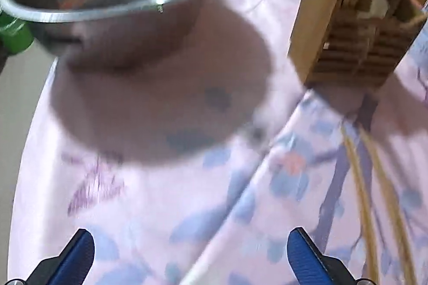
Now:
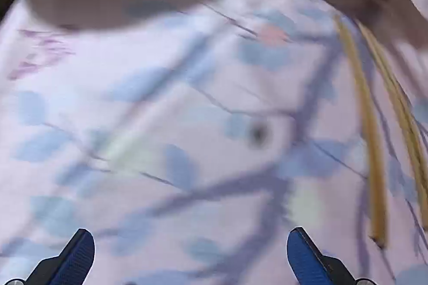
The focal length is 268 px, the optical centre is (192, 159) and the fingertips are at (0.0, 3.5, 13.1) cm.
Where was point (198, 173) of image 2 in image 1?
out of view
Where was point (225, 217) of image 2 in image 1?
out of view
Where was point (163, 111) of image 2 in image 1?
[222, 247]
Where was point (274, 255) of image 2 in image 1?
out of view
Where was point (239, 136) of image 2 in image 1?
[279, 260]
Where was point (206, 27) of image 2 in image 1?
[243, 162]
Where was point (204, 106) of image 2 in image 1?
[252, 240]
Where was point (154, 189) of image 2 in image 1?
out of view
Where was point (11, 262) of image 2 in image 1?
out of view
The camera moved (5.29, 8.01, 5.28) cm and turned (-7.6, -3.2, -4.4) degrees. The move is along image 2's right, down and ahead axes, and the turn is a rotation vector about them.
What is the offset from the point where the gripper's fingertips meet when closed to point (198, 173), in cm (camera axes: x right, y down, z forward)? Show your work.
Match in image 1: out of view, so can't triangulate
Depth ≈ 16.1 cm
Right of the camera = (x - centre x) * depth / focal length = (198 - 192) * 16.1 / 268 = 0.4 cm
Down from the camera = (y - centre y) * depth / focal length = (173 - 159) * 16.1 / 268 = 0.8 cm
Offset = (right, down, depth) - fingertips = (0.4, 0.8, 16.1) - (0.0, 3.5, 13.1) = (0.4, -2.7, 3.0) cm
Would closing now pinch that exact spot? no
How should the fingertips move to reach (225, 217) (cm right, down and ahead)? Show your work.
Match in image 1: out of view, so can't triangulate
Depth ≈ 15.3 cm
Right of the camera = (x - centre x) * depth / focal length = (225 - 192) * 15.3 / 268 = 1.9 cm
Down from the camera = (y - centre y) * depth / focal length = (217 - 159) * 15.3 / 268 = 3.3 cm
Offset = (right, down, depth) - fingertips = (1.9, 3.3, 15.3) - (0.0, 3.5, 13.1) = (1.9, -0.2, 2.2) cm
Would closing now pinch that exact spot? no
